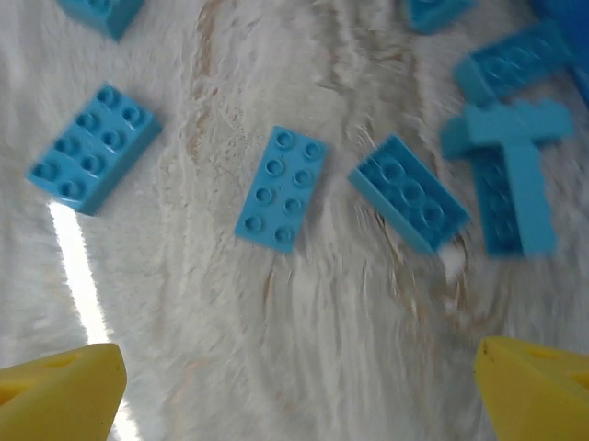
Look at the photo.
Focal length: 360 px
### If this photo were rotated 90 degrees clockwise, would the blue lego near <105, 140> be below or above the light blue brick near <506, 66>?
above

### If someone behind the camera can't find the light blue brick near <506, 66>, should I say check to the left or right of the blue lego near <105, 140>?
right

